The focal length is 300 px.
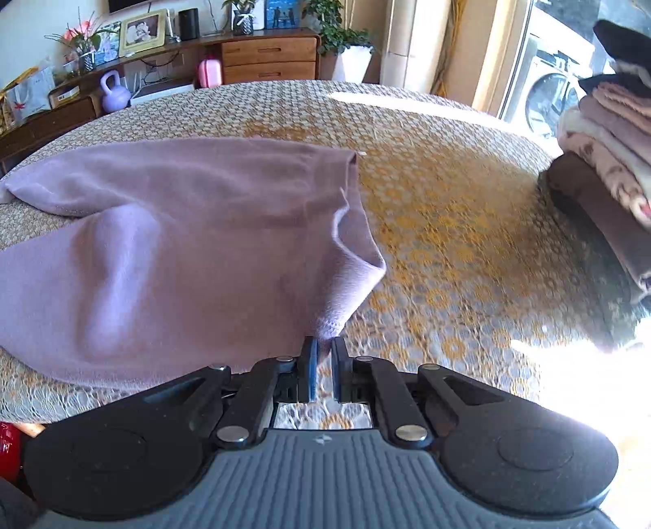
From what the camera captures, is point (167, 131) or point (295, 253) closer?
point (295, 253)

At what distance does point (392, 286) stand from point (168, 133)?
1.348 feet

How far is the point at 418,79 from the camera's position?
1.43m

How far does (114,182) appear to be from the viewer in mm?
301

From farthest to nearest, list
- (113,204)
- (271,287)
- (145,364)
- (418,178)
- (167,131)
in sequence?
(167,131)
(418,178)
(113,204)
(271,287)
(145,364)

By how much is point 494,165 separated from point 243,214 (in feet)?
1.22

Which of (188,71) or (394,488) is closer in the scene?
(394,488)

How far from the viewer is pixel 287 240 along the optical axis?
252 millimetres

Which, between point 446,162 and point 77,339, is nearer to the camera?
point 77,339

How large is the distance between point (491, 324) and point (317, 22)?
72.41 inches

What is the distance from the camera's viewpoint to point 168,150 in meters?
0.35

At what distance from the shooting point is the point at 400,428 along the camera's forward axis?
58 millimetres

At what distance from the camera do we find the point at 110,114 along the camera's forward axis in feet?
1.61

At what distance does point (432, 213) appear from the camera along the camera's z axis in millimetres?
296

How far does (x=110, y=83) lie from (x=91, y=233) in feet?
5.73

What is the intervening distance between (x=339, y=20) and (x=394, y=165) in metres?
1.56

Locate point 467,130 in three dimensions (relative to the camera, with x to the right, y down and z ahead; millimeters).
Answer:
(262, -251, 459)

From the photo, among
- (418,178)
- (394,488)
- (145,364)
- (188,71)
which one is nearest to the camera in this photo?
(394,488)

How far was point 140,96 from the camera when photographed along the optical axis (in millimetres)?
1312

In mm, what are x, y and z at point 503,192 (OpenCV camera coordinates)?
(239, -102, 339)

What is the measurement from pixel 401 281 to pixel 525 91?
172.8cm

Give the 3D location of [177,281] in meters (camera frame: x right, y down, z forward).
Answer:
(-0.115, 0.009, 0.222)

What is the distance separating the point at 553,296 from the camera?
23.6 centimetres
